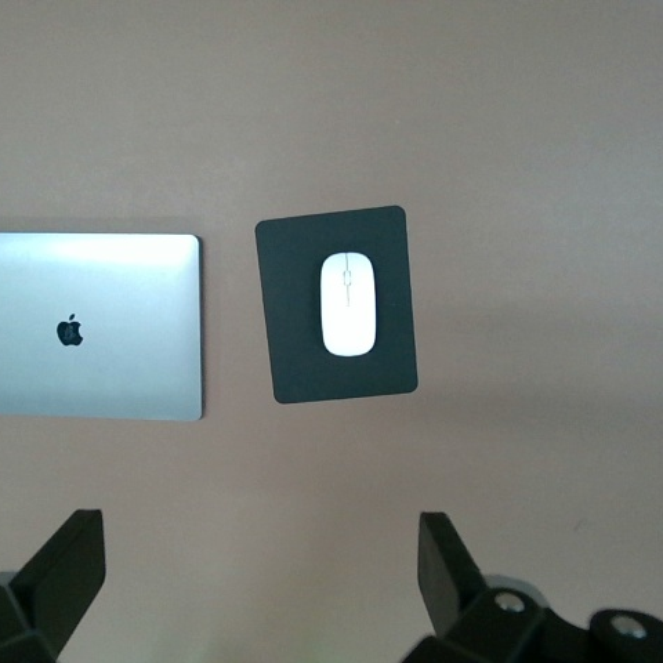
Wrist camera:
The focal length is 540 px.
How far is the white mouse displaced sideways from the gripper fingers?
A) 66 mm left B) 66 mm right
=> B) 66 mm right
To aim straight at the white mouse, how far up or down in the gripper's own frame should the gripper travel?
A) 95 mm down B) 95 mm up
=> B) 95 mm up
